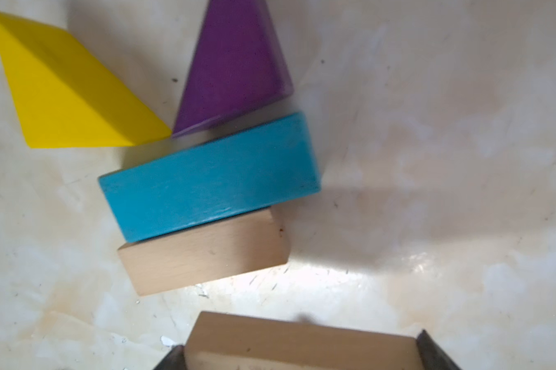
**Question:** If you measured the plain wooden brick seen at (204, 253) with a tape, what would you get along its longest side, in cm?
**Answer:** Somewhere around 7.7 cm.

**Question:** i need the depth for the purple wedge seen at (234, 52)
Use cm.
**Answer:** Depth: 8.6 cm.

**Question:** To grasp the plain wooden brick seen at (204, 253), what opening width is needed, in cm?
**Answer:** About 2.5 cm, judging by the image.

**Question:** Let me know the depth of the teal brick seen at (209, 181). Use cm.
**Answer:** Roughly 11.1 cm.

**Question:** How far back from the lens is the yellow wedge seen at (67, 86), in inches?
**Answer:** Looks like 3.7 in.

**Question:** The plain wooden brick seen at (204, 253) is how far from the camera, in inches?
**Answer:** Close to 4.8 in.

